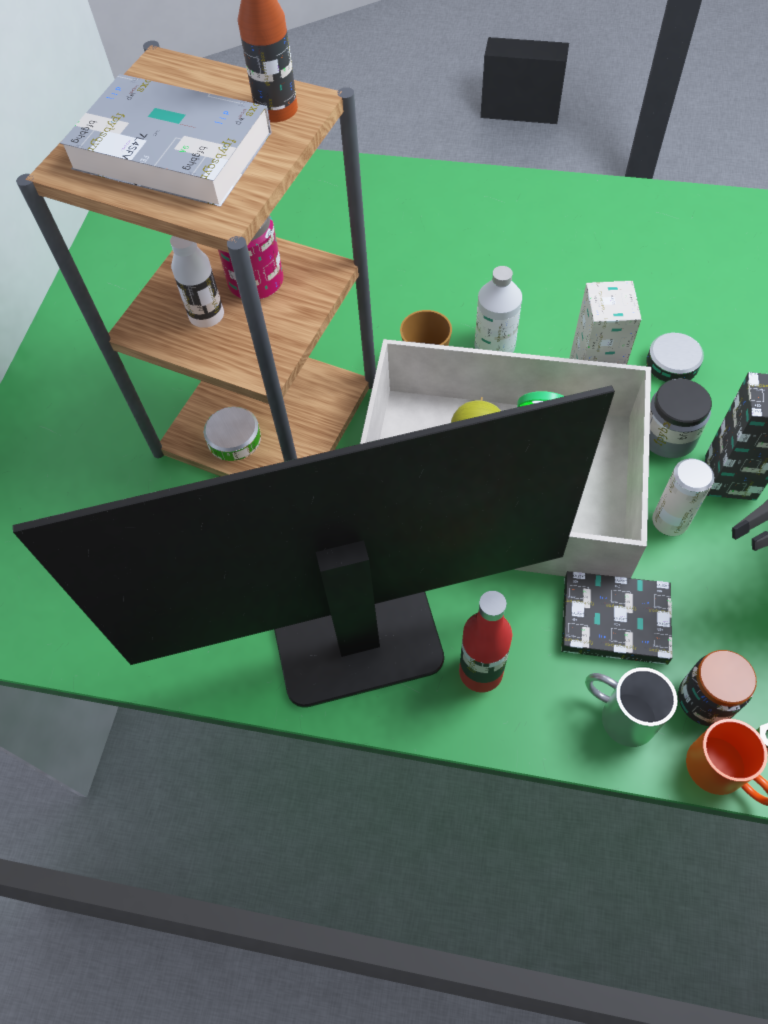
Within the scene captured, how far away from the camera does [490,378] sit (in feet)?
4.358

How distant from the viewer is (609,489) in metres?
1.289

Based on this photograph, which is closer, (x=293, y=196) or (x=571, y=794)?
(x=293, y=196)

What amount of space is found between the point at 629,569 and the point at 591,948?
42.43 inches

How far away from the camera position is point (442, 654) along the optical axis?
1.163 m

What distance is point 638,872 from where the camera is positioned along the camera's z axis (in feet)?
6.203

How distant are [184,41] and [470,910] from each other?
129.35 inches

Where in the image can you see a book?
(168, 139)

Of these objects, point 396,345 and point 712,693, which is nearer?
point 712,693

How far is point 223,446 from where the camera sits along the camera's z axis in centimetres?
129.8

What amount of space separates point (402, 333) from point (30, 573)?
67.2cm

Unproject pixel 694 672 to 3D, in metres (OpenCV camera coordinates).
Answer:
(0.389, 0.201, 1.067)

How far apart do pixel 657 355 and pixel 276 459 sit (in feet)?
2.078

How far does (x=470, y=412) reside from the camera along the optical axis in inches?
46.73

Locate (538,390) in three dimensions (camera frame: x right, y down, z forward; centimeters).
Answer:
(24.2, -19.0, 133.4)

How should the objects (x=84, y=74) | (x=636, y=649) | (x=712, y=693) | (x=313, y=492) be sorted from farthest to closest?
(x=84, y=74), (x=636, y=649), (x=712, y=693), (x=313, y=492)

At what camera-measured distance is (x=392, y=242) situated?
5.160 feet

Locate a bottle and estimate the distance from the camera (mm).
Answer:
(485, 644), 1011 mm

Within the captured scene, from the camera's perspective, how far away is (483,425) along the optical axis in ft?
2.677
